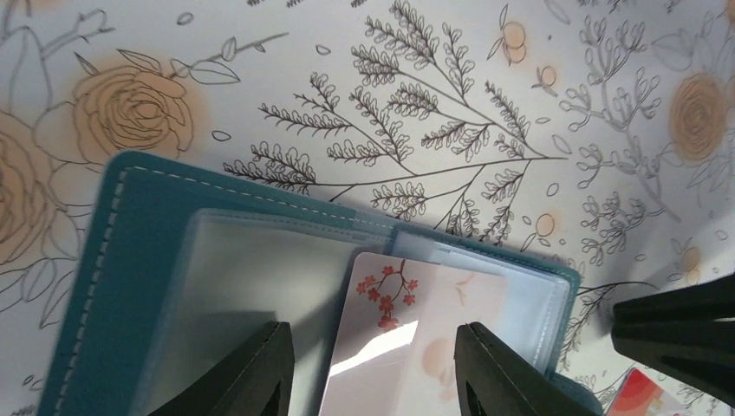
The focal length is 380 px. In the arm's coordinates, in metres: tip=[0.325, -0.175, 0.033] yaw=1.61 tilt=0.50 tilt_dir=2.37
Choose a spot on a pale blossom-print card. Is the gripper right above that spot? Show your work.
Pale blossom-print card: pixel (404, 312)
Spot straight below the gripper: (354, 317)
Gap right in the image: about 0.016 m
Gap up in the image: about -0.001 m
Image right, in the arm's axes = (cos(yaw), sin(yaw)) = (cos(1.61), sin(1.61)) = (-0.039, 0.999)
Image up, in the arm's axes = (-sin(yaw), cos(yaw)) = (-0.999, -0.039)
Move = gap right * image right + gap up * image up = 0.016 * (-0.039, 0.999) + (-0.001) * (-0.999, -0.039) = (0.000, 0.016) m
Target = tip + move = (0.325, -0.175) + (0.000, 0.016) = (0.325, -0.159) m
Length of the move = sqrt(0.000^2 + 0.016^2) = 0.016 m
Lined up (within 0.02 m)? 0.016 < 0.02, so yes
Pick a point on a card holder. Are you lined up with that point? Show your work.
Card holder: pixel (166, 201)
Spot straight below the gripper: (354, 317)
Gap right in the image: about -0.048 m
Gap up in the image: about 0.037 m
Image right, in the arm's axes = (cos(yaw), sin(yaw)) = (cos(1.61), sin(1.61)) = (-0.039, 0.999)
Image up, in the arm's axes = (-sin(yaw), cos(yaw)) = (-0.999, -0.039)
Move = gap right * image right + gap up * image up = -0.048 * (-0.039, 0.999) + 0.037 * (-0.999, -0.039) = (-0.035, -0.049) m
Target = tip + move = (0.325, -0.175) + (-0.035, -0.049) = (0.290, -0.224) m
Length of the move = sqrt((-0.035)^2 + (-0.049)^2) = 0.060 m
Lined up (within 0.02 m)? 0.060 >= 0.02, so no
